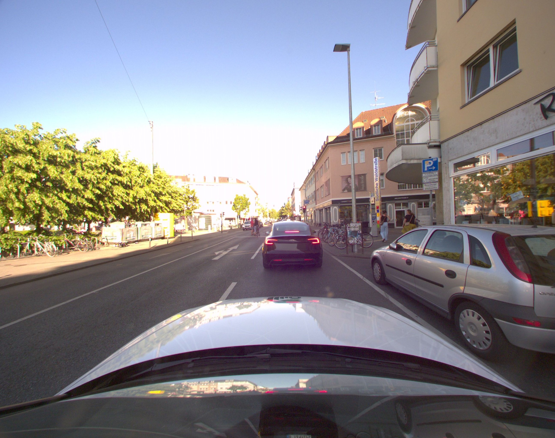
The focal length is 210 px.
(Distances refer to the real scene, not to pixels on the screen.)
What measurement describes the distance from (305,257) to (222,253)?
208 inches

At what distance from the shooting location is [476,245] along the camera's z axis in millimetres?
2435

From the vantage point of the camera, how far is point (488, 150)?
6664 millimetres

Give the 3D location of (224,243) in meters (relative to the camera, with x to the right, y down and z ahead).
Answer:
(-3.98, 1.76, 14.65)

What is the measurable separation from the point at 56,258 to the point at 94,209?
5.75 metres

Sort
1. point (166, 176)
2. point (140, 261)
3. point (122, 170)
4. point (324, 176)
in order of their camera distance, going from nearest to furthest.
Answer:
point (140, 261) < point (122, 170) < point (166, 176) < point (324, 176)

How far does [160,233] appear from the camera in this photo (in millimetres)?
18110

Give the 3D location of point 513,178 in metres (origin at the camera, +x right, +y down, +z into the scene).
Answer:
(12.13, -2.01, 10.85)

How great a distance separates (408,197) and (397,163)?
1791 centimetres

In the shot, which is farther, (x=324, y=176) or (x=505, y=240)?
(x=324, y=176)

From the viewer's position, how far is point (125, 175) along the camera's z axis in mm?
15485

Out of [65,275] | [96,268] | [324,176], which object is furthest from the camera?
[324,176]

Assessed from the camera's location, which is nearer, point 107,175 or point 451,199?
point 451,199

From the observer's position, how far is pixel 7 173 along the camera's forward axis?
9952mm

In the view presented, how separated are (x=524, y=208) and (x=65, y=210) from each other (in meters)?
19.2

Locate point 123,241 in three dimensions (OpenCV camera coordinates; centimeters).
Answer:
(-1074, 161, 1415)

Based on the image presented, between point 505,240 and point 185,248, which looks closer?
point 505,240

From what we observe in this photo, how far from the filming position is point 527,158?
563 cm

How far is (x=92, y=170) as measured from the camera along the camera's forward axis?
513 inches

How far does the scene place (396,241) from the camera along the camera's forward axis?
4.11 m

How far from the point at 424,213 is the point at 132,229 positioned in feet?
94.0

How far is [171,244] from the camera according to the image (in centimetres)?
1499

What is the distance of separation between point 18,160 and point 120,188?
5.23m
